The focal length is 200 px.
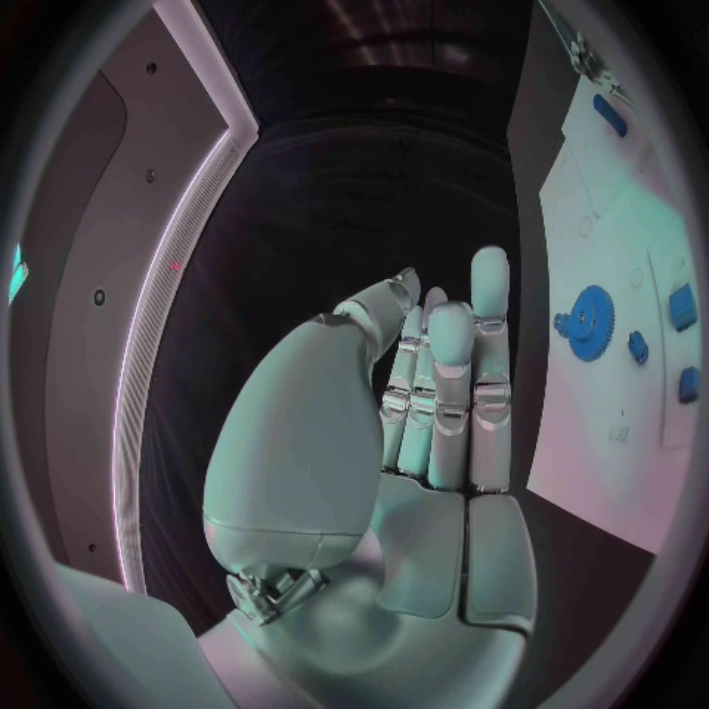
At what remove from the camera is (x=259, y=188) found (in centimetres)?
92.9

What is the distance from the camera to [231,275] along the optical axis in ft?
2.740

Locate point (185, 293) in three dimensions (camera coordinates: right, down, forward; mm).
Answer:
(-1045, -309, 940)

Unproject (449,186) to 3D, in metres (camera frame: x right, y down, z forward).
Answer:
(0.359, -0.529, 0.631)

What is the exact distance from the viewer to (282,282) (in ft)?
2.416

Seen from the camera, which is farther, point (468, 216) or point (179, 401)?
point (179, 401)

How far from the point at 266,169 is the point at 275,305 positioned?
832 mm

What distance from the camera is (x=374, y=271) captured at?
25.38 inches

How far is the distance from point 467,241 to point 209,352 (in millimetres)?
1117

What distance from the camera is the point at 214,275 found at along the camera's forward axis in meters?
0.875

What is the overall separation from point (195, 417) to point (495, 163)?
5.391ft

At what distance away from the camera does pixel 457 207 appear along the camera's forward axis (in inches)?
24.01

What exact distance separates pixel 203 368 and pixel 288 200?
758mm

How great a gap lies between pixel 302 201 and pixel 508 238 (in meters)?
0.858

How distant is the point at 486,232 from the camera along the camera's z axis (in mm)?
567

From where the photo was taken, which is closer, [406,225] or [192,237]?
[406,225]

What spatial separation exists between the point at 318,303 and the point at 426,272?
0.367 meters

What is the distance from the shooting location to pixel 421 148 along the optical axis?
696 mm

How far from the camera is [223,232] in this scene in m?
0.934

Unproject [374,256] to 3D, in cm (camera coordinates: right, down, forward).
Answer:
(5.8, -27.4, 65.5)
